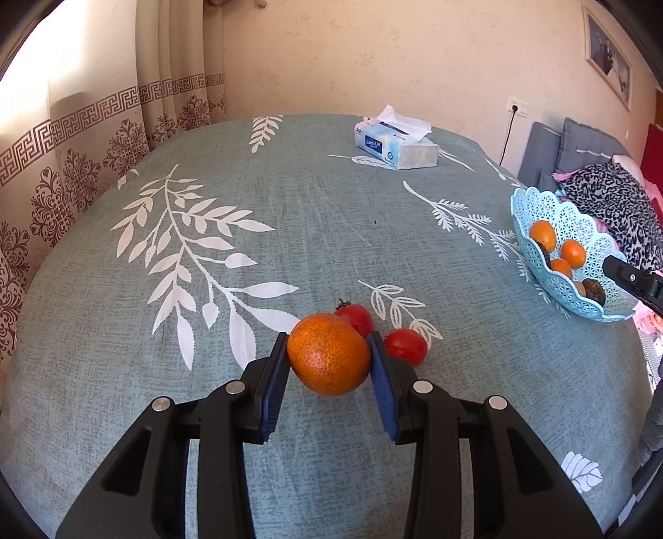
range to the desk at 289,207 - 10.7 in
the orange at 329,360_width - 1.5 in
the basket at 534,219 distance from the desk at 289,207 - 12.7 in
